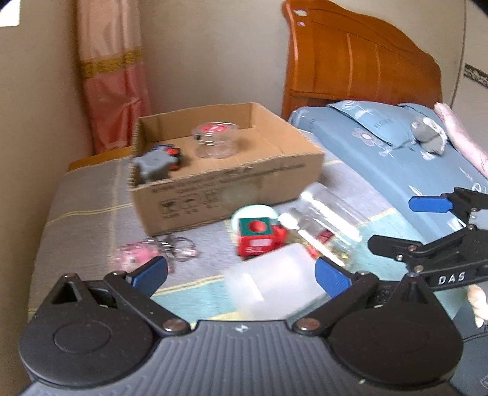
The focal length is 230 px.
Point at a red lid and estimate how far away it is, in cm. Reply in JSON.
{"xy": [215, 140], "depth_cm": 35.8}
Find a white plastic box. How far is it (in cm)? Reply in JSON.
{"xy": [274, 286], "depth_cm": 18.4}
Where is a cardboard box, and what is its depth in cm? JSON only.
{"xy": [232, 180], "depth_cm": 26.0}
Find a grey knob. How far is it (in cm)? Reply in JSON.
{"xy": [152, 163], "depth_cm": 24.0}
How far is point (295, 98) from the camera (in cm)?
101.8
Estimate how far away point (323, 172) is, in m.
0.401
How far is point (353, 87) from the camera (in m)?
1.057
